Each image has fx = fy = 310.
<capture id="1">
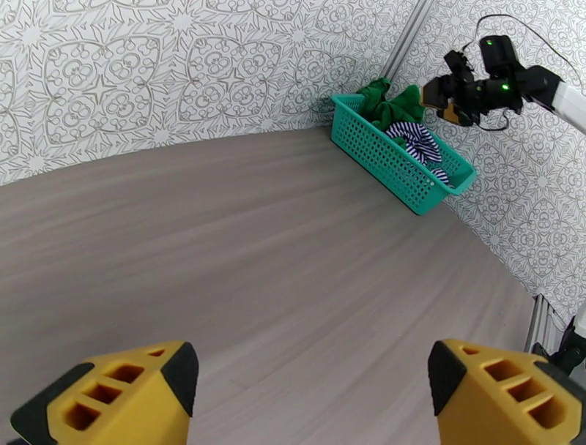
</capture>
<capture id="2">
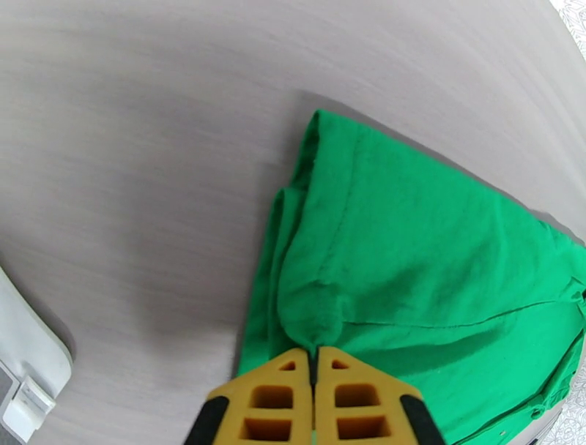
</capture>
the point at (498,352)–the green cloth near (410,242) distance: 145mm
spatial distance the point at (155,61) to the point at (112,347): 103mm
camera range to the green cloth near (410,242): 127mm
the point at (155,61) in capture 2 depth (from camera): 86mm
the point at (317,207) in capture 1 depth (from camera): 545mm
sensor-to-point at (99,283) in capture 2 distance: 85mm
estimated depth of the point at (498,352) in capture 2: 177mm
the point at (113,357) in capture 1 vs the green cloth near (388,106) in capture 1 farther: The green cloth near (388,106) in capture 1
